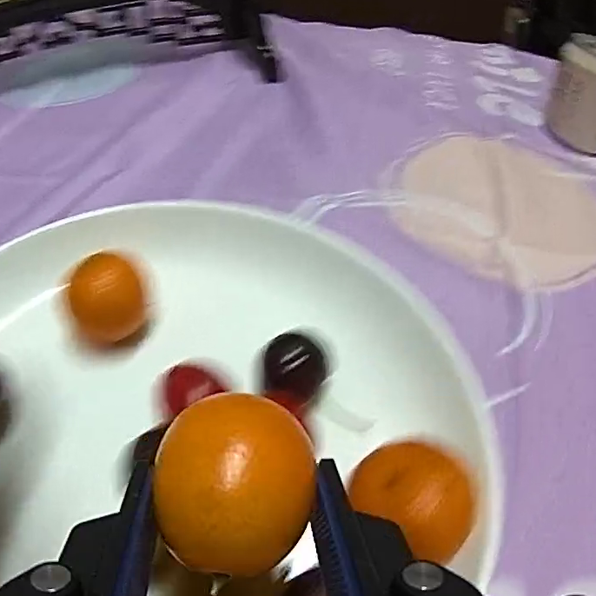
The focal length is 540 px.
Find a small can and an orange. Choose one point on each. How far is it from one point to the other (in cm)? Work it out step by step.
Small can: at (595, 77), depth ~ 30.0 cm
Orange: at (234, 466), depth ~ 10.5 cm
Difference across the image ~ 35.1 cm
Depth difference = 30.0 - 10.5 = 19.5 cm
Straight-line distance = sqrt(difference across the image**2 + depth difference**2) = sqrt(35.1**2 + 19.5**2) = 40.2 cm
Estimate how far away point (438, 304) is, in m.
0.25
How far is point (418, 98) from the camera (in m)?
0.40
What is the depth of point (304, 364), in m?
0.20
